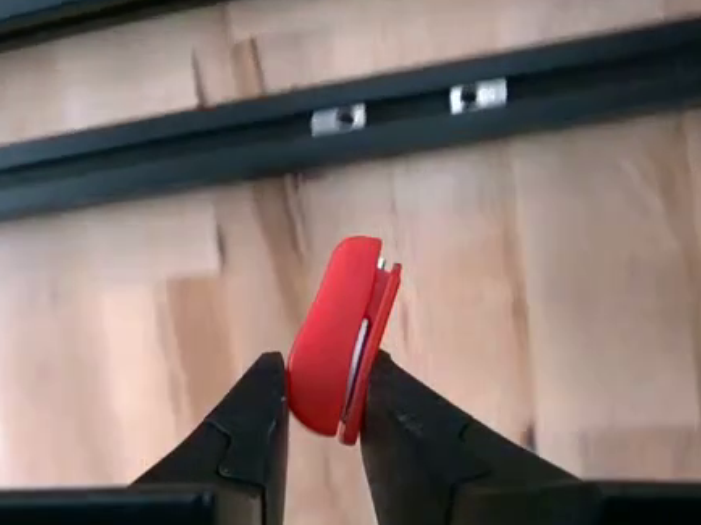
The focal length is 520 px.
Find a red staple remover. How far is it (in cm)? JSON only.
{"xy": [341, 338], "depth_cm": 9.9}
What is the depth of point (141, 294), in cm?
17.2
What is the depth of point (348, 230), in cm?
16.1
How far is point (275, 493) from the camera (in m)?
0.073
